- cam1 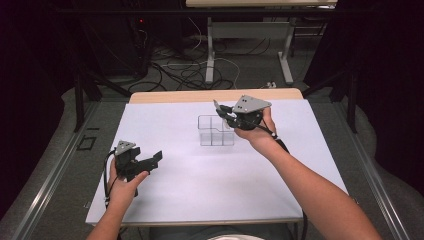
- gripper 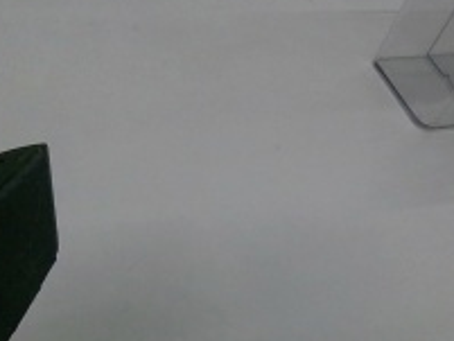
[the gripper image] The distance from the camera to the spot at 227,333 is 7 inches.
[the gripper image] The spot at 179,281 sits 7 inches from the camera.
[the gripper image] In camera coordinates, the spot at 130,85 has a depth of 9 inches.
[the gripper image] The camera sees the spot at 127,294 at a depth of 7 inches.
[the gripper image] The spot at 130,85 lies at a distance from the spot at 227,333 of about 5 inches.
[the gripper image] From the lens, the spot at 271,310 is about 7 inches away.
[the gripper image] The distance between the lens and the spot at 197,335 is 7 inches.
